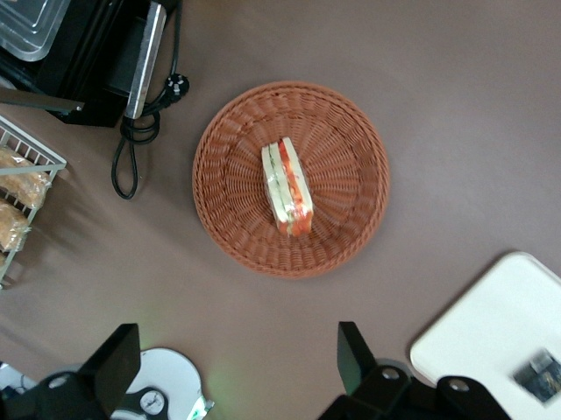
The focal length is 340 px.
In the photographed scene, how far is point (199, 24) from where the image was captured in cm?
52.7

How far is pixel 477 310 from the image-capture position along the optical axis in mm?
564

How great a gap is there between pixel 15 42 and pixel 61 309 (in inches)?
18.69

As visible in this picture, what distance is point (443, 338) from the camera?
1.905ft

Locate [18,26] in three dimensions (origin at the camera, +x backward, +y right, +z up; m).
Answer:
(-0.431, -0.335, 0.238)

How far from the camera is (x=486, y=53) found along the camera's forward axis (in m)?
0.489

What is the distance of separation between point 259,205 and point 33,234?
1.449ft

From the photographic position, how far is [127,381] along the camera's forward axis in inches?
5.23

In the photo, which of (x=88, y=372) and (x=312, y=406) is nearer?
(x=88, y=372)

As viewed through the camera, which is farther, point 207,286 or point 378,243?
point 207,286

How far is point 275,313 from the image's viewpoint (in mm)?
612

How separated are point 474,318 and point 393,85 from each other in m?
0.405

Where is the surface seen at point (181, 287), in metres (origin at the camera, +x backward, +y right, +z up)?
(-0.623, -0.185, -0.134)

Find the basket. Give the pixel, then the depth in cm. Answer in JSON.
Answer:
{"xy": [220, 201], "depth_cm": 55.1}

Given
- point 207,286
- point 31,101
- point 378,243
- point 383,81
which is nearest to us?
point 31,101

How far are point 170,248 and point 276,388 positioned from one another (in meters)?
0.333

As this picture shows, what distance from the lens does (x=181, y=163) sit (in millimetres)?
576

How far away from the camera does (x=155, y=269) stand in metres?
0.622
